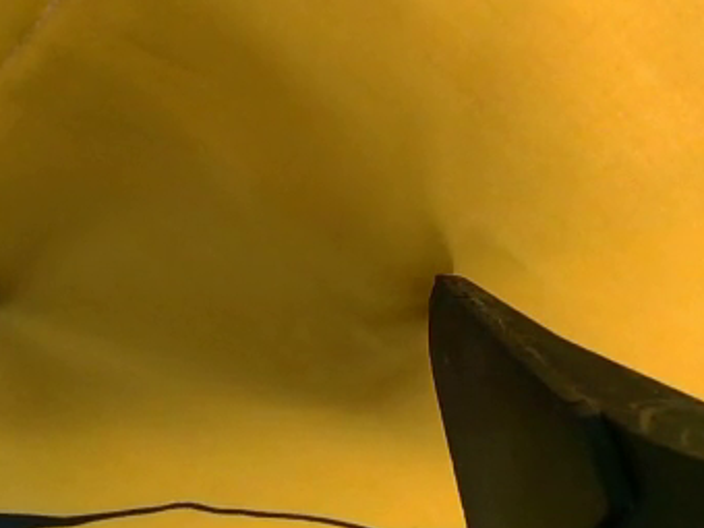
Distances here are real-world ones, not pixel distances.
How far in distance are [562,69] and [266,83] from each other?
0.153 ft

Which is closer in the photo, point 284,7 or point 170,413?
point 284,7

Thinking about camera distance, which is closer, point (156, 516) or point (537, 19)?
point (537, 19)

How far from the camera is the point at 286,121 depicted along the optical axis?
12.8cm

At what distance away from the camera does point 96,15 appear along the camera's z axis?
11.2 cm

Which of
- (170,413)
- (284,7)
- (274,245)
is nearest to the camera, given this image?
(284,7)

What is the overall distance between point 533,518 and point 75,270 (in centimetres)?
8.3

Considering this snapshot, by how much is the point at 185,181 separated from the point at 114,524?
93 millimetres

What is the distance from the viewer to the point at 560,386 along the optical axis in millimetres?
97

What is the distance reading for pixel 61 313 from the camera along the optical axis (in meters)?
0.144

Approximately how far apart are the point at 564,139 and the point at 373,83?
0.035m

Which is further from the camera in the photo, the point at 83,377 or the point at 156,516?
the point at 156,516

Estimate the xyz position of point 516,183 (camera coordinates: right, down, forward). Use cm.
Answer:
(2.7, -1.4, 14.3)

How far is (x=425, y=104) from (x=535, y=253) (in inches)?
1.52

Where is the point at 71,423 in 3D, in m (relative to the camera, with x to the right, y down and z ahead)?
(-0.057, 0.032, 0.161)

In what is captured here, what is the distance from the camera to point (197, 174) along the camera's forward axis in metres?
0.131

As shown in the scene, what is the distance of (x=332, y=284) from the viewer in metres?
0.150

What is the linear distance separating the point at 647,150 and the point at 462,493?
64 mm

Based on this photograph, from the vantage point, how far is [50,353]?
14.9cm

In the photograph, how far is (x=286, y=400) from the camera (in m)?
0.166

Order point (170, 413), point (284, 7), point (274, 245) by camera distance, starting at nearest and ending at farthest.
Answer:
point (284, 7)
point (274, 245)
point (170, 413)

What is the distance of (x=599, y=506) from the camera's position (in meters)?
0.085

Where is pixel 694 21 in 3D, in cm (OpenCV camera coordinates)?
(5.2, -3.7, 13.0)
